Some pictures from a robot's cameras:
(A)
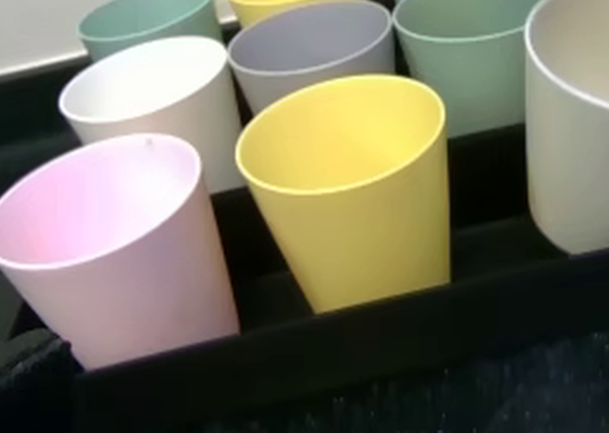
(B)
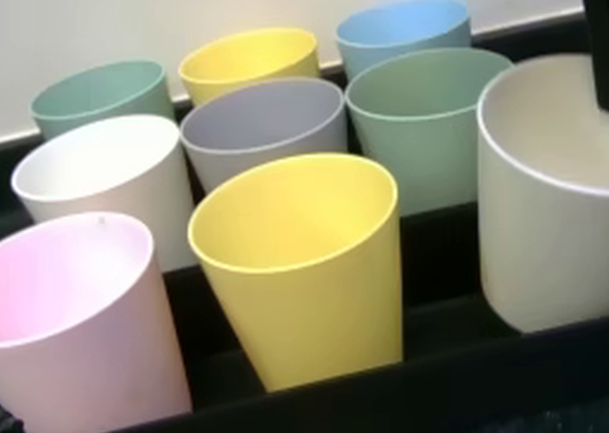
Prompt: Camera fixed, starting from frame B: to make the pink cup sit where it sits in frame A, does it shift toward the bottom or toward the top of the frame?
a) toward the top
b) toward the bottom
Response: a

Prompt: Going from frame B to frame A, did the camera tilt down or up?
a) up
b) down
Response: b

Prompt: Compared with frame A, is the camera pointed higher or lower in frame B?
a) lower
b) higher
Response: b

